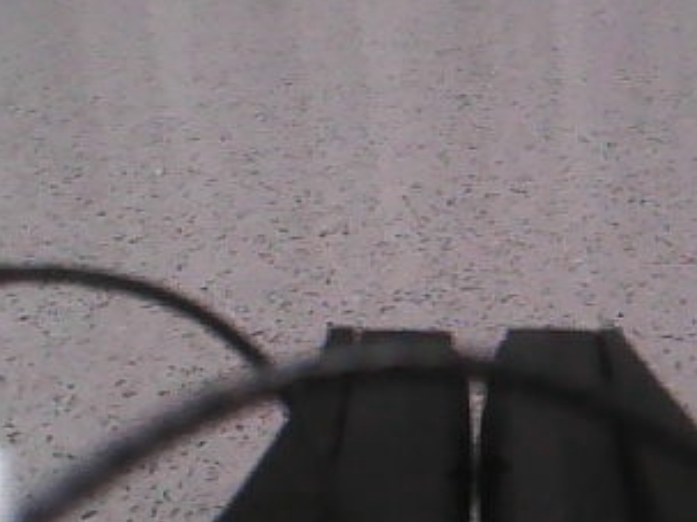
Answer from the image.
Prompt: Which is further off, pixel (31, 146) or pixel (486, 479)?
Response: Measured from the camera, the farther of pixel (31, 146) and pixel (486, 479) is pixel (31, 146).

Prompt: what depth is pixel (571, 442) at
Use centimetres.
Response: The distance from the camera to pixel (571, 442) comes out to 9.7 centimeters.

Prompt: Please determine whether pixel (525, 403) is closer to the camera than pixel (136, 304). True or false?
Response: True

